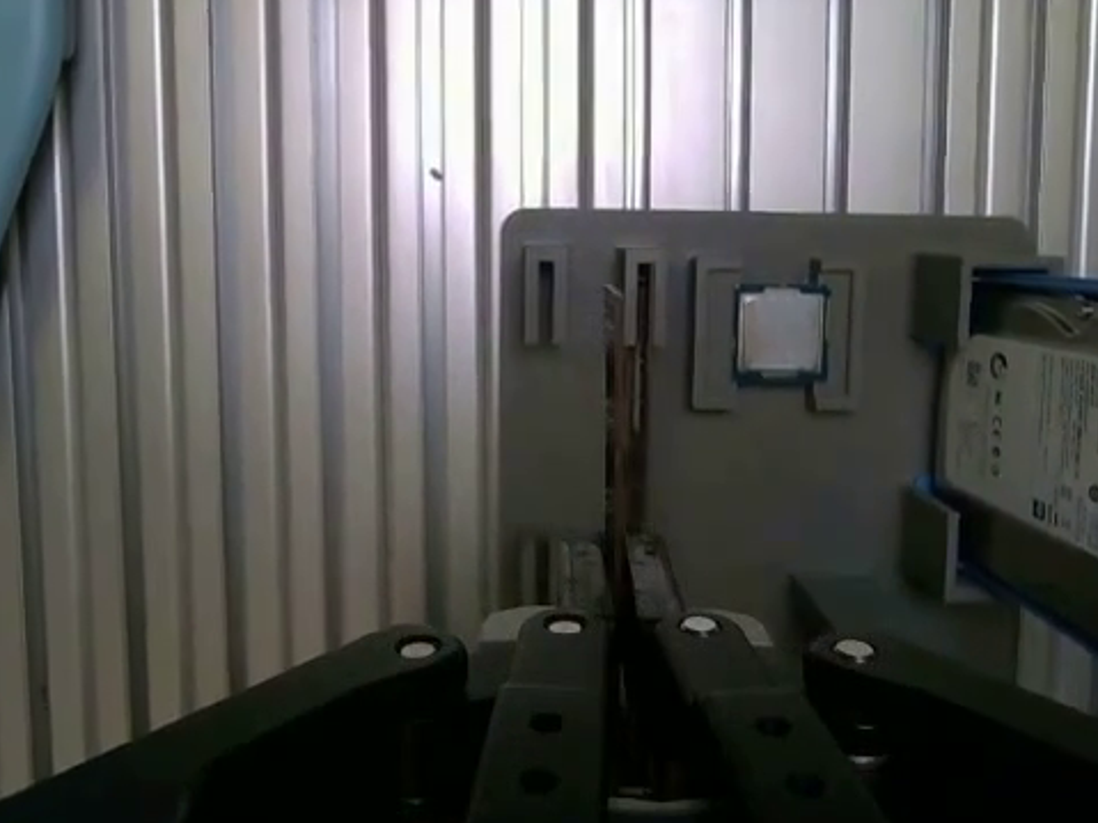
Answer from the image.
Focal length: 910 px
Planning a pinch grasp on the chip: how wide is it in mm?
33 mm
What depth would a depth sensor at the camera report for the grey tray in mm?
355 mm
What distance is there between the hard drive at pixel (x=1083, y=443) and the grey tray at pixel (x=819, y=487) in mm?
108 mm
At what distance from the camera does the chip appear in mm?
338 mm
